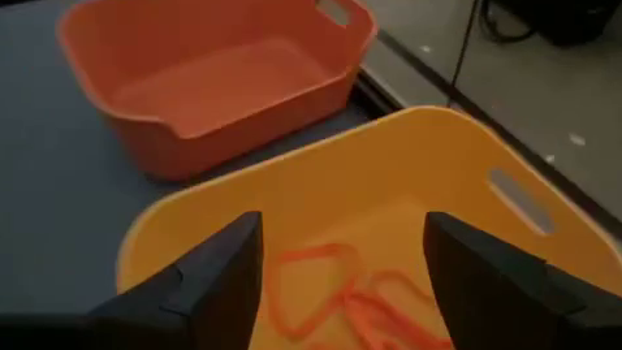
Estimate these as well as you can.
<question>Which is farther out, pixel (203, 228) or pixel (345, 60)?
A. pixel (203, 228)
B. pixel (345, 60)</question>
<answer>B</answer>
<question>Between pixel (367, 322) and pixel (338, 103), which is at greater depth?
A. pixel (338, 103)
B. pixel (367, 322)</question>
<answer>A</answer>
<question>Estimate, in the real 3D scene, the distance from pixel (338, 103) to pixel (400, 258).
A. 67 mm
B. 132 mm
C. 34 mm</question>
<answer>B</answer>
